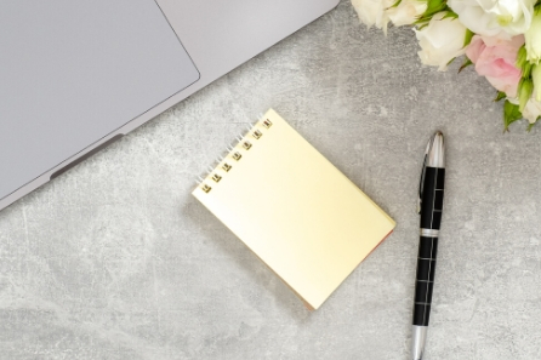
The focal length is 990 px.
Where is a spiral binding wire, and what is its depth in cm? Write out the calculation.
Location: (234, 154)
Opposite edges: (201, 189), (267, 119)
Size in the image = √((267 − 201)² + (189 − 119)²) = 96 px
Physical size ≈ 5.7 cm
Distance from the camera = focal length × physical size / size in the image = 990 × 5.7 / 96 = 58.8 cm
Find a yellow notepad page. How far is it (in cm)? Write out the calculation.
Location: (292, 209)
Opposite edges: (232, 150), (356, 267)
Size in the image = √((356 − 232)² + (267 − 150)²) = 170 px
Physical size ≈ 10.0 cm
Distance from the camera = focal length × physical size / size in the image = 990 × 10.0 / 170 = 58.2 cm
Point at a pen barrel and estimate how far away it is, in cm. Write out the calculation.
Location: (425, 280)
Opposite edges: (420, 326), (430, 236)
Size in the image = √((430 − 420)² + (326 − 236)²) = 91 px
Physical size ≈ 5.3 cm
Distance from the camera = focal length × physical size / size in the image = 990 × 5.3 / 91 = 57.7 cm
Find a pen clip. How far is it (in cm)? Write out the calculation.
Location: (422, 170)
Opposite edges: (417, 212), (433, 135)
Size in the image = √((433 − 417)² + (212 − 135)²) = 79 px
Physical size ≈ 4.7 cm
Distance from the camera = focal length × physical size / size in the image = 990 × 4.7 / 79 = 58.9 cm
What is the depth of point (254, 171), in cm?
58.6
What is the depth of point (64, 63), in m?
0.553
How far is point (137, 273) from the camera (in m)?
0.602
